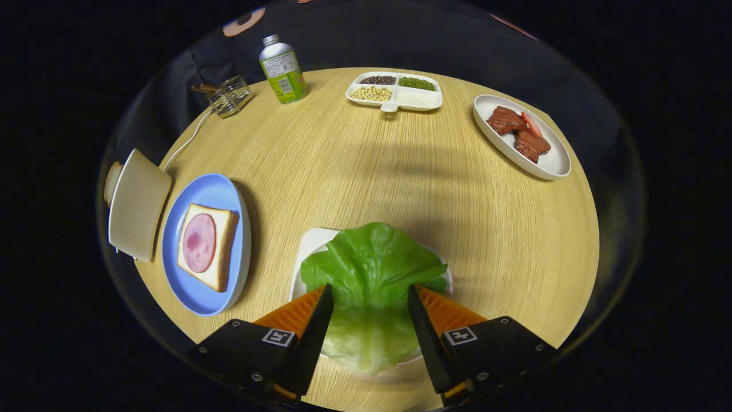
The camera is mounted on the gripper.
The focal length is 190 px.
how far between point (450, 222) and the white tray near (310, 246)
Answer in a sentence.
The distance from point (450, 222) to the white tray near (310, 246) is 139 millimeters.
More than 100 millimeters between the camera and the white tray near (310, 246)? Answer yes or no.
yes
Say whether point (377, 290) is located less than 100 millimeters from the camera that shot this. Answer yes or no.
no
